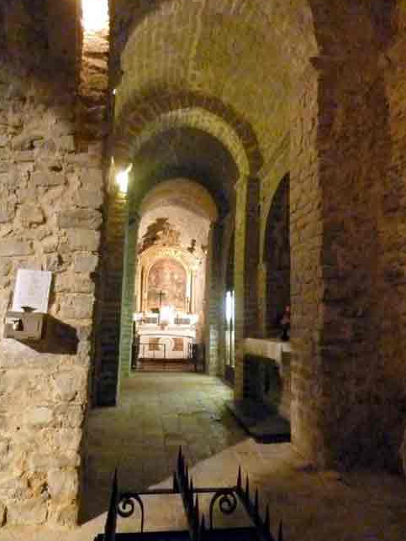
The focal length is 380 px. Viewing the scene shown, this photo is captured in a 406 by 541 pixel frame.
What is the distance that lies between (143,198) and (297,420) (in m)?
7.09

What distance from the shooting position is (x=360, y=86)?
162 inches

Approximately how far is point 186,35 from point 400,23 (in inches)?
113

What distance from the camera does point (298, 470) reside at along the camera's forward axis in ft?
12.0

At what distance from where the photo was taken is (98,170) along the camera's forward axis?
2959 mm

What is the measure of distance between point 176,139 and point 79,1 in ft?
18.8

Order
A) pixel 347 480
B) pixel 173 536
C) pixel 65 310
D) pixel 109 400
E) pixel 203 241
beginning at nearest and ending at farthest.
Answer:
1. pixel 173 536
2. pixel 65 310
3. pixel 347 480
4. pixel 109 400
5. pixel 203 241

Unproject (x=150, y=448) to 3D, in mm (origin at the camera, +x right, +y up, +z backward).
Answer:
(-596, -1999, -4283)

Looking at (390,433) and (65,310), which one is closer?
(65,310)

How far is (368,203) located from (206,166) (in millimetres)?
6485

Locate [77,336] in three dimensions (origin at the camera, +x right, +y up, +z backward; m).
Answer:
(-0.93, -0.49, -2.81)

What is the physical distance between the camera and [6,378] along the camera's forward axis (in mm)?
2704

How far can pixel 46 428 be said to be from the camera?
2700mm

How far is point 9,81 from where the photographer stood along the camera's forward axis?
298cm

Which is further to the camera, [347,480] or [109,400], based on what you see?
[109,400]

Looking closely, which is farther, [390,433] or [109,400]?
[109,400]

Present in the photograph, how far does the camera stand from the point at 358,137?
4033mm

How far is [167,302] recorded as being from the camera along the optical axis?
20.2 metres

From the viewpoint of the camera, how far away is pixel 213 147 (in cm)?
883

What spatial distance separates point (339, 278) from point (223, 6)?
383 cm

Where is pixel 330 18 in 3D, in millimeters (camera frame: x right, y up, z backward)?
(1411, 2781, -4171)

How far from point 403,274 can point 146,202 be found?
8011mm

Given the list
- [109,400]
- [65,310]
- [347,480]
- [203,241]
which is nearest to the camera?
[65,310]
